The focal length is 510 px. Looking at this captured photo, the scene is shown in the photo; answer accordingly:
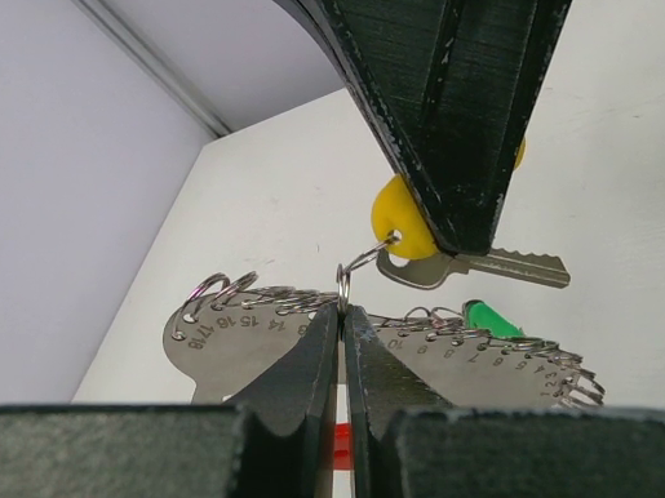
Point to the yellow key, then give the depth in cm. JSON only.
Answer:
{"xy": [402, 216], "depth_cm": 13.0}

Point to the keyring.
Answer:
(341, 285)

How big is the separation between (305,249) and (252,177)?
0.207 m

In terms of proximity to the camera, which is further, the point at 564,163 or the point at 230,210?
the point at 230,210

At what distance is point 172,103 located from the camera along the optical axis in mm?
844

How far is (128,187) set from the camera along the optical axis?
0.757 m

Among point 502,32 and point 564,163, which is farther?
point 564,163

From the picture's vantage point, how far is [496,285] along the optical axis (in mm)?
381

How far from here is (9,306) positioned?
61.0cm

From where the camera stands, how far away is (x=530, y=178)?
42.2cm

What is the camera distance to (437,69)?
4.64 inches

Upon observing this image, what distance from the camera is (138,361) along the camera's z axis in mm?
606

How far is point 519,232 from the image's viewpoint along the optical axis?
0.396 m

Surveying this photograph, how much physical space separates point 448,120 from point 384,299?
32.7 cm

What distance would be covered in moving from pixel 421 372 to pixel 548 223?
0.890 ft

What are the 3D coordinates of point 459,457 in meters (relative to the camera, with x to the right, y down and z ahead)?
(0.008, 0.013, 0.031)

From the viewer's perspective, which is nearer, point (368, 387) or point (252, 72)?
point (368, 387)

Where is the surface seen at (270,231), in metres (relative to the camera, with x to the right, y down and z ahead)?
(-0.073, -0.020, 0.604)

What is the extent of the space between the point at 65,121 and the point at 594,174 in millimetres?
657
